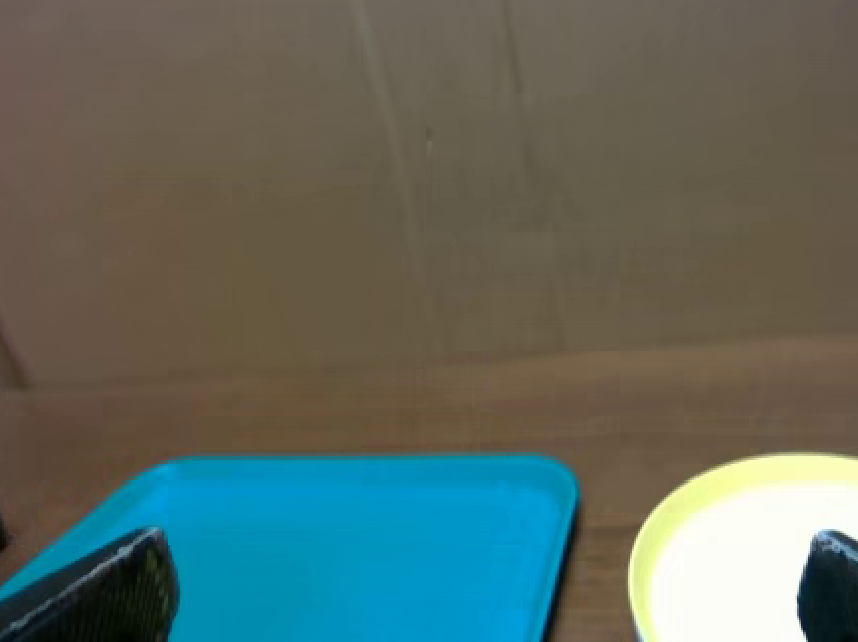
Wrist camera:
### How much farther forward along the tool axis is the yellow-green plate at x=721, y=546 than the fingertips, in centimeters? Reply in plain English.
The approach-axis offset between the TCP and the yellow-green plate at x=721, y=546 is 21.0 cm.

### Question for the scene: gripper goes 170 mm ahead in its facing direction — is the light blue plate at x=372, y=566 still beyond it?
Yes

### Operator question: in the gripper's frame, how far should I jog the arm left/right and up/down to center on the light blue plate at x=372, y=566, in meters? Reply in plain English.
The sideways and vertical offset from the gripper's axis to the light blue plate at x=372, y=566 is 0.076 m left and 0.254 m down.

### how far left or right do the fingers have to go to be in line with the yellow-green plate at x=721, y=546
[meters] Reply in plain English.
To line the gripper up with the yellow-green plate at x=721, y=546, it needs to move 0.131 m right.

